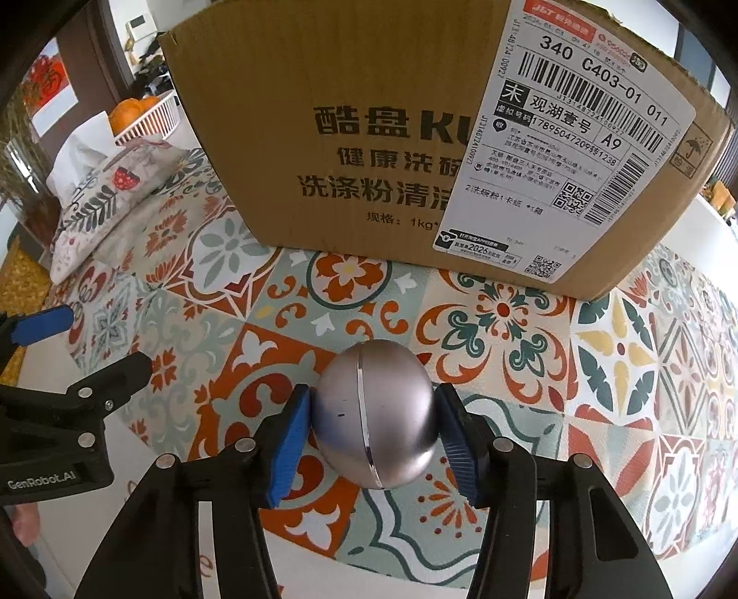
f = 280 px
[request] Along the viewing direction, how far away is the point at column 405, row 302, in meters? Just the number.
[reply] 0.152
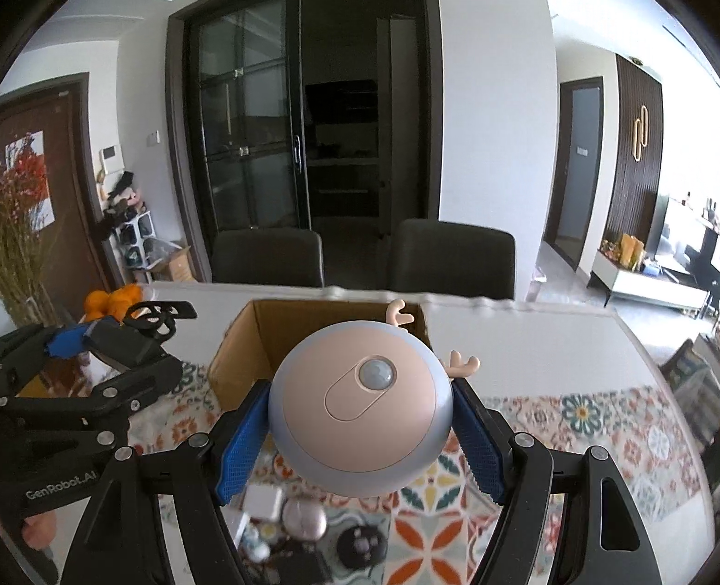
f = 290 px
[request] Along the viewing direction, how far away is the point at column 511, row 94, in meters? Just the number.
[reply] 0.969
